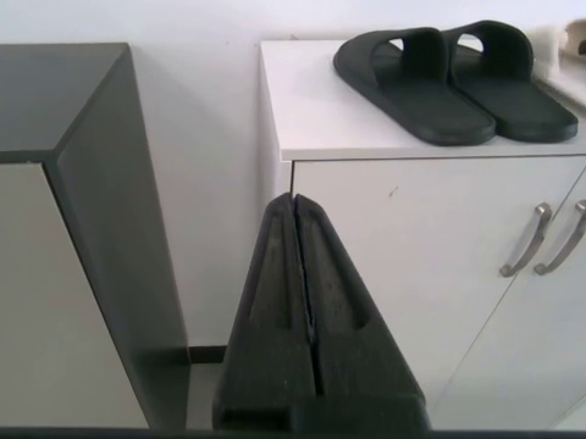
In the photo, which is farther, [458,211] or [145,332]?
[145,332]

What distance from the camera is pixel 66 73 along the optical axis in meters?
0.448

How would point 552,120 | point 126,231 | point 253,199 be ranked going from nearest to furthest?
point 552,120
point 126,231
point 253,199

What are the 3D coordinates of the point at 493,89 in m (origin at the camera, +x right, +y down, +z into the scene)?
(0.207, -0.135, 0.433)

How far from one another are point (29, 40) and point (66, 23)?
0.198 ft

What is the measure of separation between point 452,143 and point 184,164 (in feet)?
1.511

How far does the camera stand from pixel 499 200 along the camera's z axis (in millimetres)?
434

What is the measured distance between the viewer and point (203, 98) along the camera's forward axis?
62.5 cm

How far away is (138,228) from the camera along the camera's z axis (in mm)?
588

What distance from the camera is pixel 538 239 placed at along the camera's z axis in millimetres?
469

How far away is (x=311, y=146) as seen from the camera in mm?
367

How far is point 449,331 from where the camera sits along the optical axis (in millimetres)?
579

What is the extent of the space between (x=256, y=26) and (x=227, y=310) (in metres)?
0.636

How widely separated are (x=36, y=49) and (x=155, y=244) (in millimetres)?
345

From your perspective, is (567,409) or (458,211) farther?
(567,409)

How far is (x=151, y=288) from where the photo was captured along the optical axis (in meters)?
0.670

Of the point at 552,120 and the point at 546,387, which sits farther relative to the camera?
the point at 546,387

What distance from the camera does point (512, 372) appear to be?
702 millimetres

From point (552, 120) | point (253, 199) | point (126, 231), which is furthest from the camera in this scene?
point (253, 199)

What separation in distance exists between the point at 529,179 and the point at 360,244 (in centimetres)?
17.8

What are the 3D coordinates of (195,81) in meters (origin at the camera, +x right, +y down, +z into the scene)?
(-0.150, -0.213, 0.607)

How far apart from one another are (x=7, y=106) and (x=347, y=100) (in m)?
0.348

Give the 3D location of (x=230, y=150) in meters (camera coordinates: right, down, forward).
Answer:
(-0.110, -0.119, 0.686)
